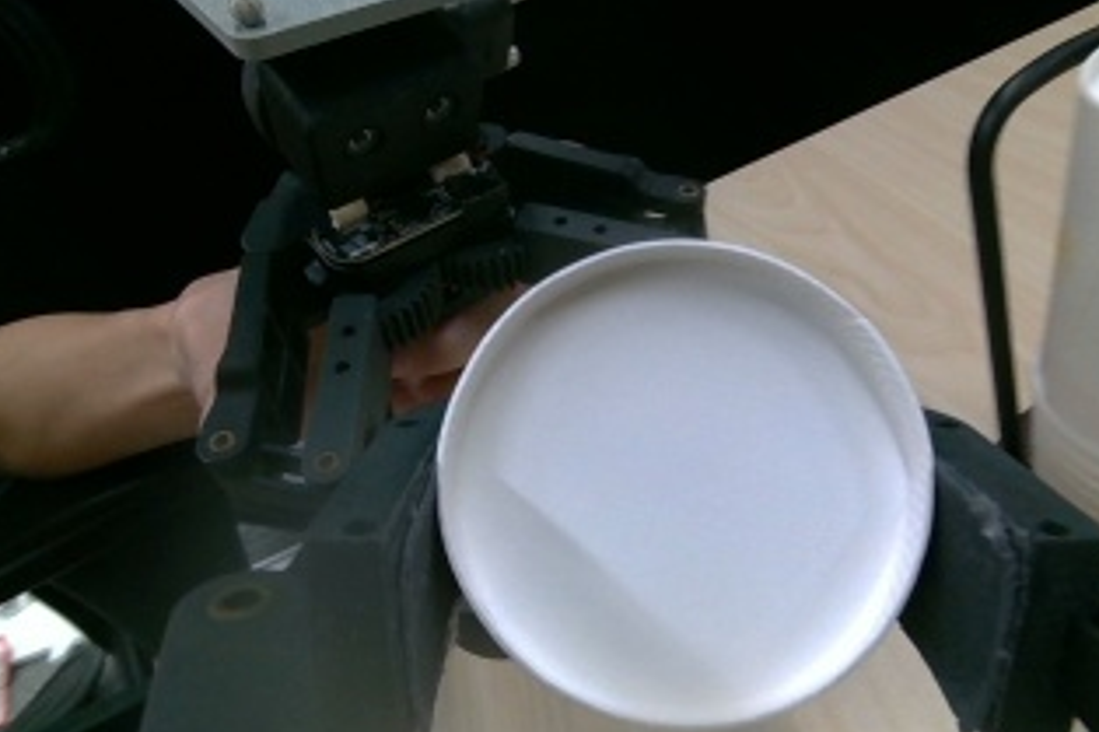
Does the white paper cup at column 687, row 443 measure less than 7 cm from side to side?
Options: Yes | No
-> Yes
